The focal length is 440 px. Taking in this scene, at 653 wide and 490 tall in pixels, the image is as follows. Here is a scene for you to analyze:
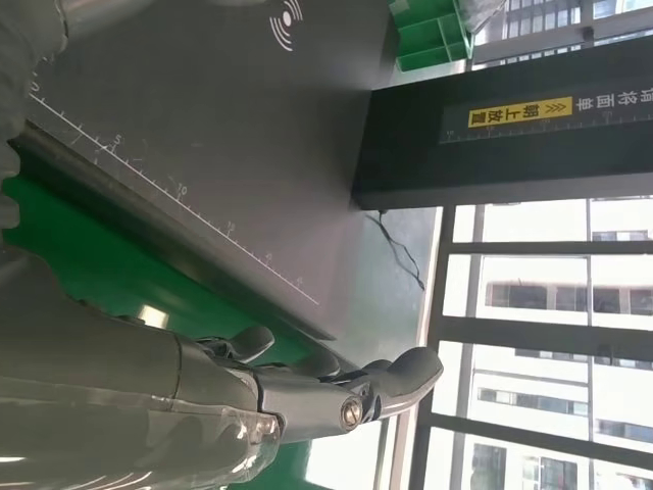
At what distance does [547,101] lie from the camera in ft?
1.255

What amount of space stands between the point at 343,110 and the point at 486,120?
13.3 cm

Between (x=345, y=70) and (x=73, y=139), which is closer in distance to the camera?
(x=73, y=139)

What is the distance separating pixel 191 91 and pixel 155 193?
0.069 metres

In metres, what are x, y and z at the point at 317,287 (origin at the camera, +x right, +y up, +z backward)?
(-0.008, -0.038, -0.392)

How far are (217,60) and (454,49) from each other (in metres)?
0.386

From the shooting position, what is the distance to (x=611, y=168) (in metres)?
0.336

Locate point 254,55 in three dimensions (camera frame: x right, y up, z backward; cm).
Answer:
(-5.2, 13.7, -31.7)

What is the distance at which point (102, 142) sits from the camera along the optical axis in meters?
0.217

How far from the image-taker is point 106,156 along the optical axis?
8.63 inches

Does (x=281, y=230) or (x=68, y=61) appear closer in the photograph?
(x=68, y=61)

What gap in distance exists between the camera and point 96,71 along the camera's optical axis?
8.41 inches

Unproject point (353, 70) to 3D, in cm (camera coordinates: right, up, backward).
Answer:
(2.7, 17.6, -44.6)

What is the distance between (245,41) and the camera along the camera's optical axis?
0.308m

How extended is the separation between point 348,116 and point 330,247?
134 millimetres

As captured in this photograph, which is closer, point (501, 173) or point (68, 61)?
point (68, 61)

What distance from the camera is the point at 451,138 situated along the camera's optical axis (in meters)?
0.411

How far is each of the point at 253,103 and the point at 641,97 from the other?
30.2 centimetres

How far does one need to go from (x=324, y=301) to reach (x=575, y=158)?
239mm

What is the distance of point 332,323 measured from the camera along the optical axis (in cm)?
41.5

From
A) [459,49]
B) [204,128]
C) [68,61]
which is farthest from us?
[459,49]

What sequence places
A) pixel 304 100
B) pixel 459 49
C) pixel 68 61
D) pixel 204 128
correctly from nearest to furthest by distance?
1. pixel 68 61
2. pixel 204 128
3. pixel 304 100
4. pixel 459 49

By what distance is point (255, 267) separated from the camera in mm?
316
